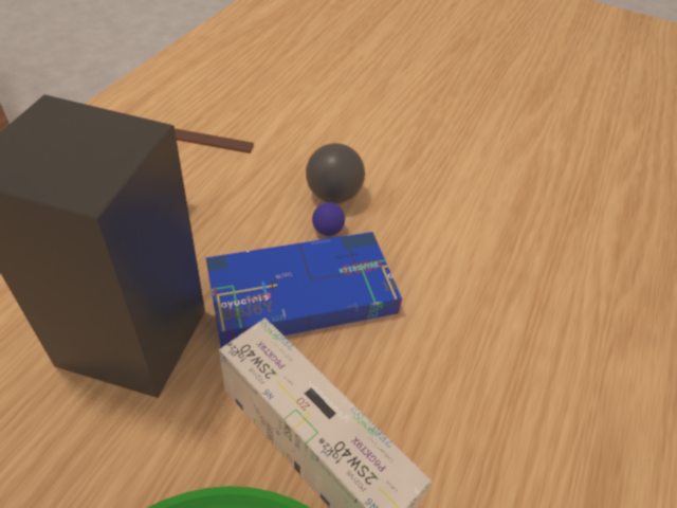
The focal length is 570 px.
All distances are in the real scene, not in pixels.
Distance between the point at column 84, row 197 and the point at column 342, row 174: 270 mm
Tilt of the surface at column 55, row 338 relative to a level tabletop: 90°
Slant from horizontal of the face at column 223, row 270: 0°
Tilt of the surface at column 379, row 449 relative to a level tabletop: 0°
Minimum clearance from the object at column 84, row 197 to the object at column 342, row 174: 150 mm
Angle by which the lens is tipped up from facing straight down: 42°
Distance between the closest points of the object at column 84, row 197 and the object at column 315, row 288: 7 mm
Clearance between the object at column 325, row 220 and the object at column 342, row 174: 7 mm
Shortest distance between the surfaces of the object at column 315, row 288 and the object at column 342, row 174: 45 mm
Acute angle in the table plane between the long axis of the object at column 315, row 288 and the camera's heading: 69°
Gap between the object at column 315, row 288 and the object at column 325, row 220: 13 mm
